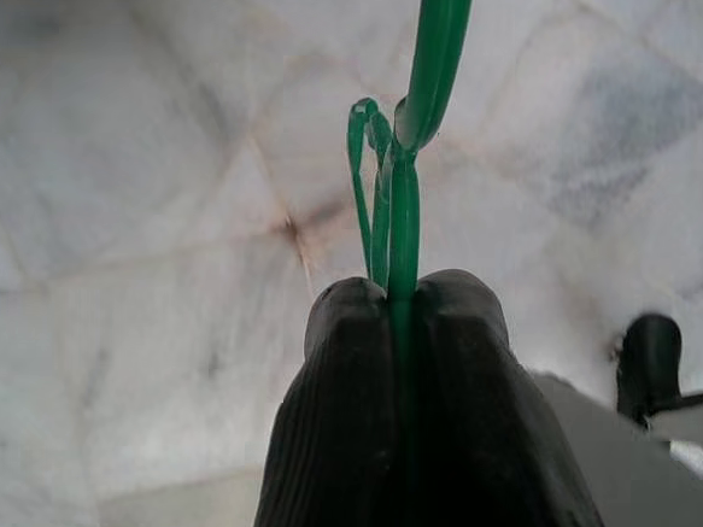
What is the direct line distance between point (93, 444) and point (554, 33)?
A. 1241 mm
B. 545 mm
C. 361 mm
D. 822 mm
D. 822 mm
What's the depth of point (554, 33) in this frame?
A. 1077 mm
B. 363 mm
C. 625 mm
C. 625 mm
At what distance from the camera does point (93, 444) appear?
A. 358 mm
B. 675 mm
B. 675 mm
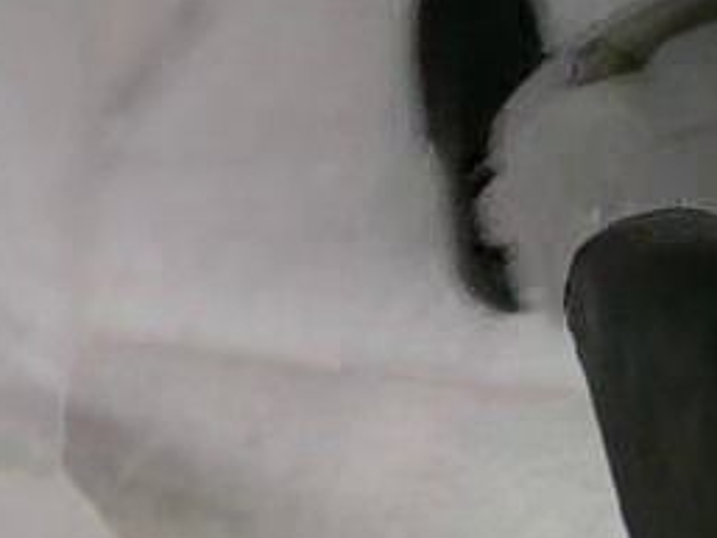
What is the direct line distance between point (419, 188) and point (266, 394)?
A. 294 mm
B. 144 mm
B. 144 mm
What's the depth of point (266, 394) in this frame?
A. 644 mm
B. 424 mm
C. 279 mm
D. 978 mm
A. 644 mm
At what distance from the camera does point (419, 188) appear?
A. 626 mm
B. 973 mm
A. 626 mm
